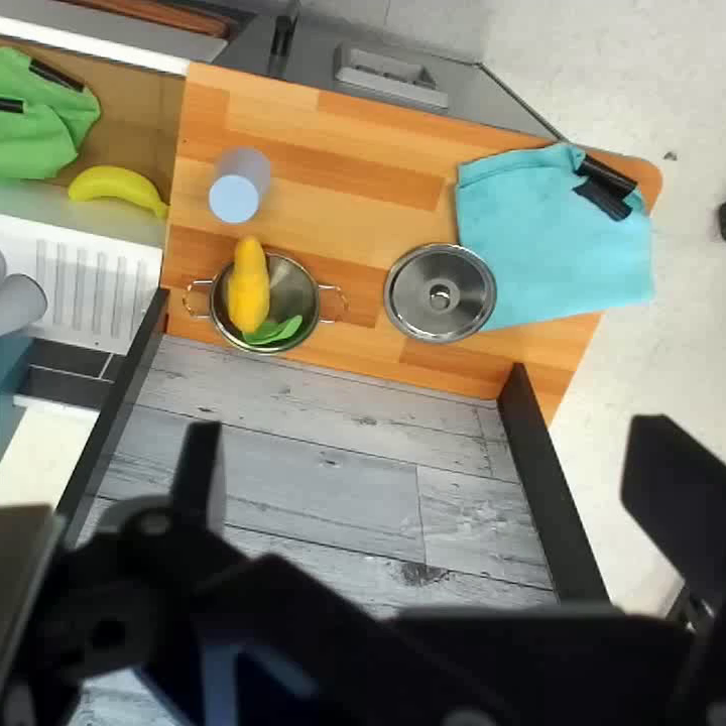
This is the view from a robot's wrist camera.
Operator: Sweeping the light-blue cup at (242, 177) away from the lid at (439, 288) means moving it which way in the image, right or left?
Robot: left
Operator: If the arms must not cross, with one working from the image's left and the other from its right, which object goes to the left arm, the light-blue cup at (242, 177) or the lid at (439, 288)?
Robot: the light-blue cup
